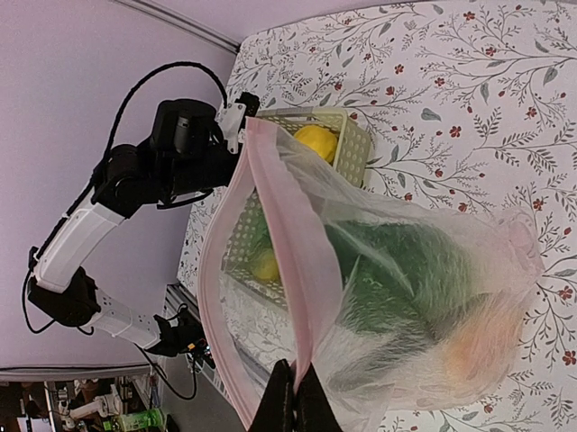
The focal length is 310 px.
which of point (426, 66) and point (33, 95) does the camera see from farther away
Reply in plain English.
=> Point (33, 95).
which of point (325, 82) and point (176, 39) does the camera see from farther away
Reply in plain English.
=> Point (176, 39).
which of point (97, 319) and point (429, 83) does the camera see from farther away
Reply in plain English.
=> Point (97, 319).
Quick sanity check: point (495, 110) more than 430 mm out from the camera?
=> no
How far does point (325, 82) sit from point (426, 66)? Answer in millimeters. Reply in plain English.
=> Around 196 mm, point to point.
